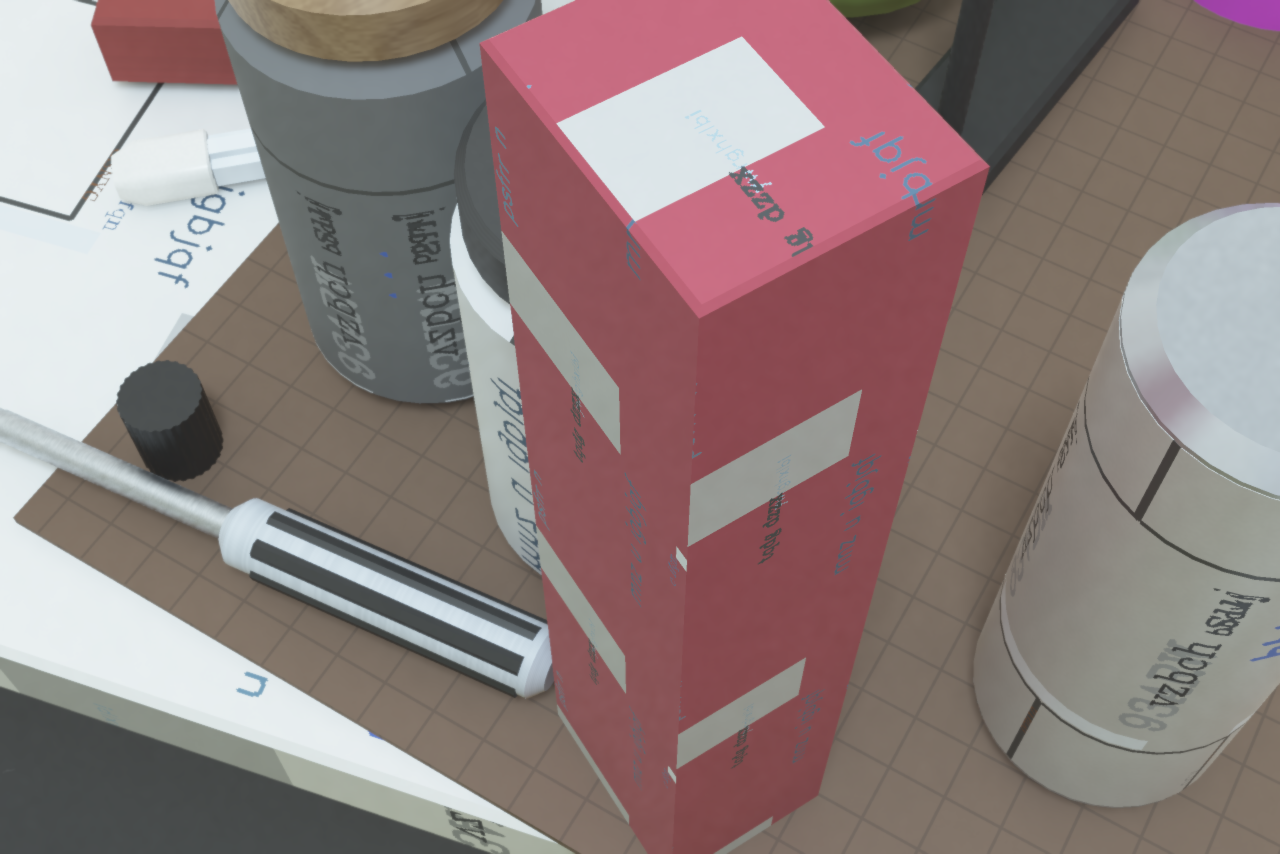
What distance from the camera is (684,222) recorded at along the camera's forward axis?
0.539ft

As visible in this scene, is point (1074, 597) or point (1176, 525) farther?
point (1074, 597)

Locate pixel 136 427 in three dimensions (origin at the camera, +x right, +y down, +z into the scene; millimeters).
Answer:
(-110, 0, 357)

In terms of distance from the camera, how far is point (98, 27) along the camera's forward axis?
0.421 meters

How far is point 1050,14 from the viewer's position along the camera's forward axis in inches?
17.17

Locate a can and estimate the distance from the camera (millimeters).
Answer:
(1153, 535), 247 millimeters

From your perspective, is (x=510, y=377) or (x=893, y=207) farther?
(x=510, y=377)

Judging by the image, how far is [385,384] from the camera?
375 mm

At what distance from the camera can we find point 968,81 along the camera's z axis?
39.5 centimetres

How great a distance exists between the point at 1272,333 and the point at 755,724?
103 millimetres

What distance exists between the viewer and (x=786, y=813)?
33.1 centimetres

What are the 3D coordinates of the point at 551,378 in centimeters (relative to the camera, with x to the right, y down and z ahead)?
(-1.2, -0.6, 21.9)

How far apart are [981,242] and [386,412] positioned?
0.504ft

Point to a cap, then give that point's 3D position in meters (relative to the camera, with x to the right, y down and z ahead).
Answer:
[170,420], at (-0.103, -0.001, 0.358)

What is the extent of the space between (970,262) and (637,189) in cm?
25.5

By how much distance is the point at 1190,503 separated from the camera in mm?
235

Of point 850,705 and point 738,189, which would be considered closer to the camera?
point 738,189

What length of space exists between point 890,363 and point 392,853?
3.228 ft

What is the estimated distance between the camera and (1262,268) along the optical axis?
0.239m
